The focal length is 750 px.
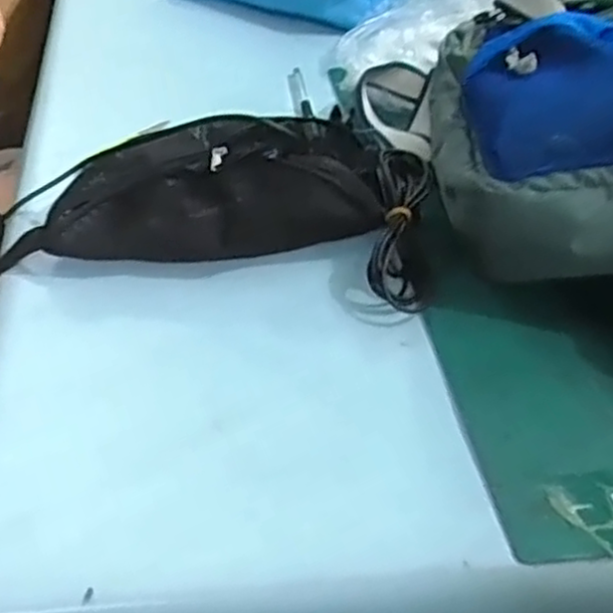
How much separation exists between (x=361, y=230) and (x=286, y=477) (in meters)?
0.219

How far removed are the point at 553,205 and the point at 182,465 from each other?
12.44 inches

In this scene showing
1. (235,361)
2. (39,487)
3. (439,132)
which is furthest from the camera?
(439,132)

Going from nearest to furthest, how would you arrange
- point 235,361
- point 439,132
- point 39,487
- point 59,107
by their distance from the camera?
point 39,487, point 235,361, point 439,132, point 59,107

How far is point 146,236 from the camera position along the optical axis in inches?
23.28

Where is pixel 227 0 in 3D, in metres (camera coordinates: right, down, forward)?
(-0.103, -0.402, 0.962)

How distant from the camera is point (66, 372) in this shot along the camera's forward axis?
0.514m

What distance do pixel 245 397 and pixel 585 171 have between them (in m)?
0.287

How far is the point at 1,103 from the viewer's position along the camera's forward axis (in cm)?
118.6

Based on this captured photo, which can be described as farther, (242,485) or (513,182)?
(513,182)

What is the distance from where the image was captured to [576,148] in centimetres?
54.0

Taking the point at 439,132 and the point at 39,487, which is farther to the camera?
the point at 439,132

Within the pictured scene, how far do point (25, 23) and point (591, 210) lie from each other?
1.016 m

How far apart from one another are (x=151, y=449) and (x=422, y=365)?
199mm

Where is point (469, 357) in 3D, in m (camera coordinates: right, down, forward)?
(0.113, 0.035, 0.547)

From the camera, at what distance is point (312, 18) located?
2.983ft

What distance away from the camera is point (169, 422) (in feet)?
1.633

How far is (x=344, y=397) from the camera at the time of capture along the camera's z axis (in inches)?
20.50

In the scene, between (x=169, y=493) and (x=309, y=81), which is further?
(x=309, y=81)

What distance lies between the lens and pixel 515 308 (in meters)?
0.600

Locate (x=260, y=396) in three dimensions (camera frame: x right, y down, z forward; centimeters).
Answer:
(-3.2, 6.1, 51.8)

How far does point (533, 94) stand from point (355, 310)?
20.4 cm

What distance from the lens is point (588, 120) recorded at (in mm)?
543
